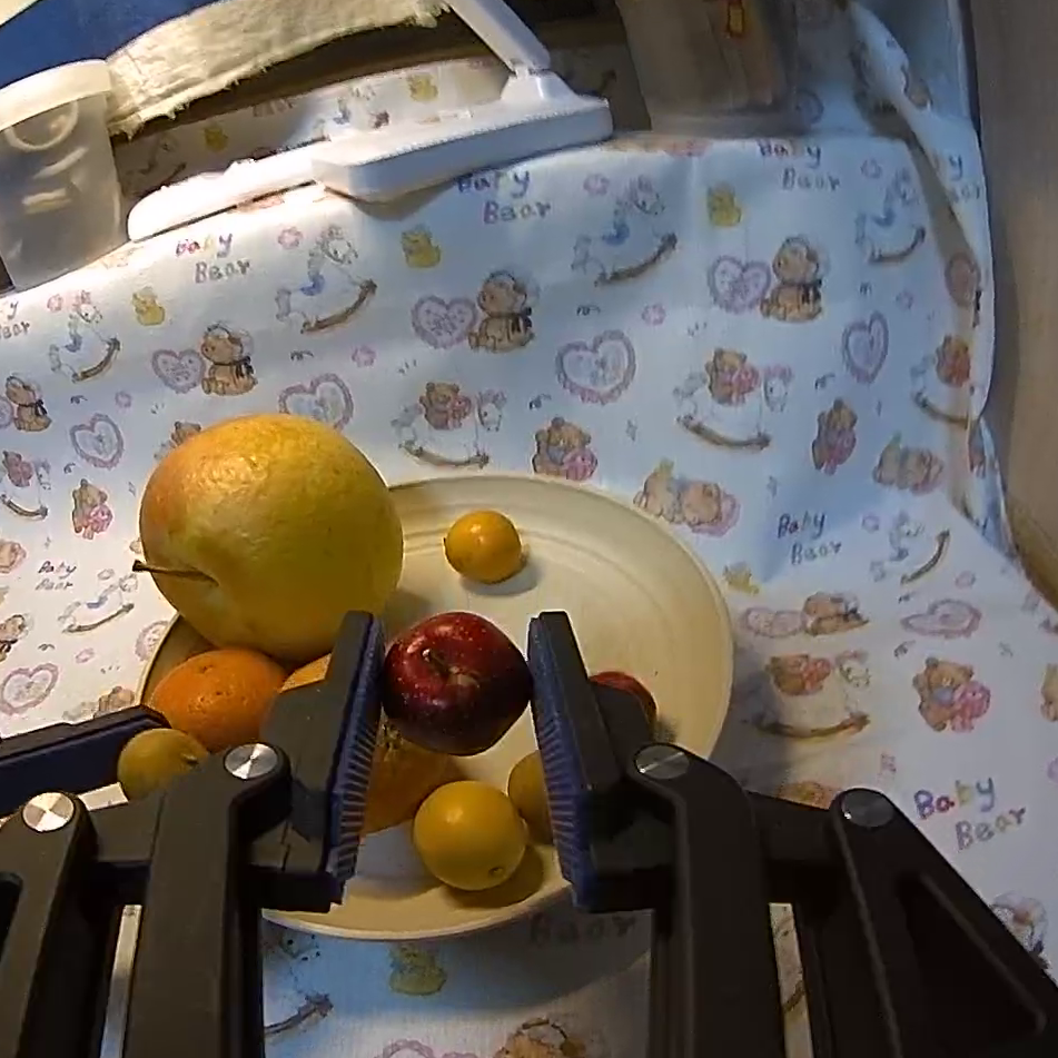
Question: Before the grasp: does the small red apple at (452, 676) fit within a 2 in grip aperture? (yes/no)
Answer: yes

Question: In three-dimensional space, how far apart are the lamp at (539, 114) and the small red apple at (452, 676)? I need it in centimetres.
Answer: 24.4

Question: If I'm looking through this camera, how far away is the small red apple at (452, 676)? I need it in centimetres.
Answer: 11.1

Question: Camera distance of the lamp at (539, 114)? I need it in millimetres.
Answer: 267

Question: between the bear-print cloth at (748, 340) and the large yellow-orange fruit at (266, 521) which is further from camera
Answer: bear-print cloth

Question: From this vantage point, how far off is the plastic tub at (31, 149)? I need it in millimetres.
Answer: 271

